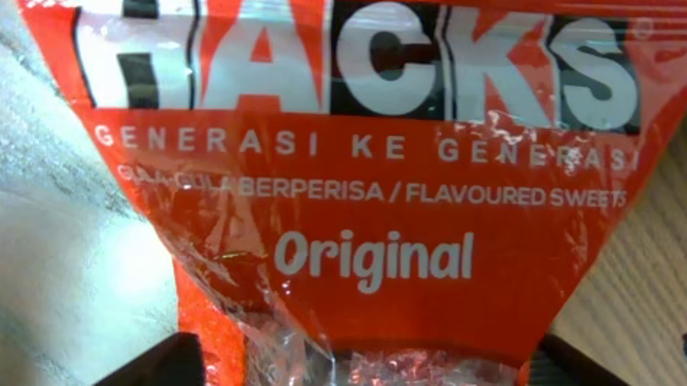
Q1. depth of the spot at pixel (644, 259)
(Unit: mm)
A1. Maybe 125 millimeters.

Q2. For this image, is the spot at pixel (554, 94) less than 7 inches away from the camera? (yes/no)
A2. Yes

